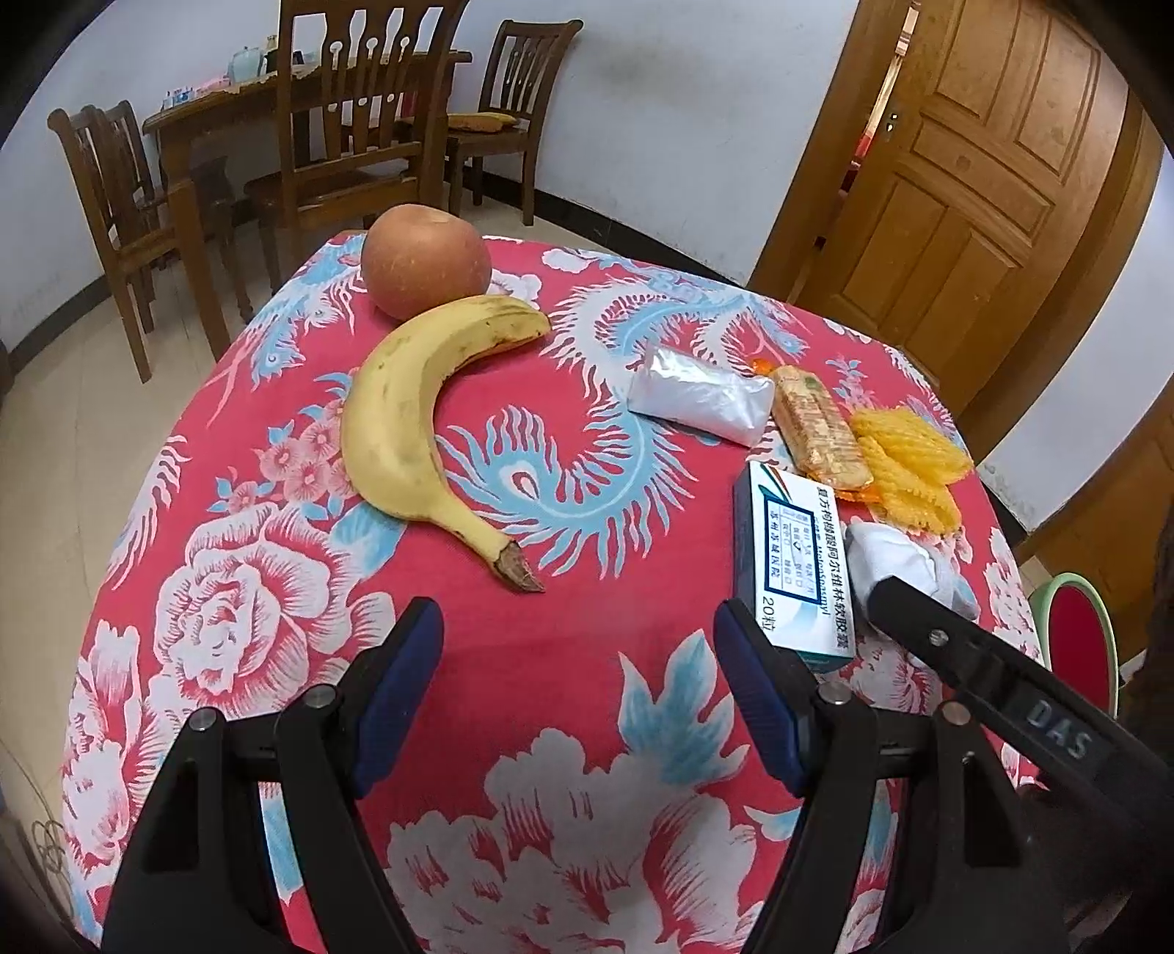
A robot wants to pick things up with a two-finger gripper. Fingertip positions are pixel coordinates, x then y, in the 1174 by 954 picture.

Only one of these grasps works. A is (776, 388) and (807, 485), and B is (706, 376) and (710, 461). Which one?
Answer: B

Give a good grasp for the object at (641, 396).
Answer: [[619, 382], [768, 433]]

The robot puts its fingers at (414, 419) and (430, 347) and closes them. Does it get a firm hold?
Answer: No

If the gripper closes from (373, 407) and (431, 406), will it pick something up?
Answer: No

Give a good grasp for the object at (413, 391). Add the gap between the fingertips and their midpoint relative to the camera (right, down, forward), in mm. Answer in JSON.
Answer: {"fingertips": [[337, 409], [462, 418]], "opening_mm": 59, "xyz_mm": [-82, -33, 186]}

